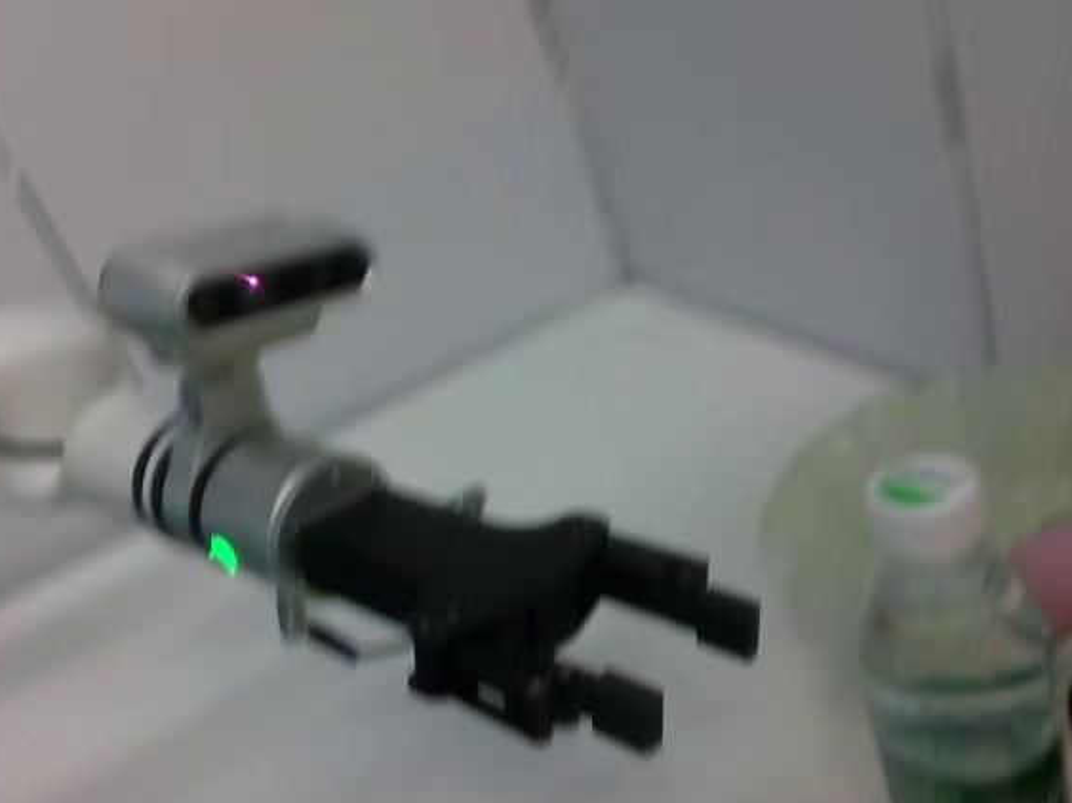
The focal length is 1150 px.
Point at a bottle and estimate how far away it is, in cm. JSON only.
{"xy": [956, 642], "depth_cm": 34.4}
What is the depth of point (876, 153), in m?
0.619
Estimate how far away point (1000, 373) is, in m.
0.617
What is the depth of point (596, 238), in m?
0.965
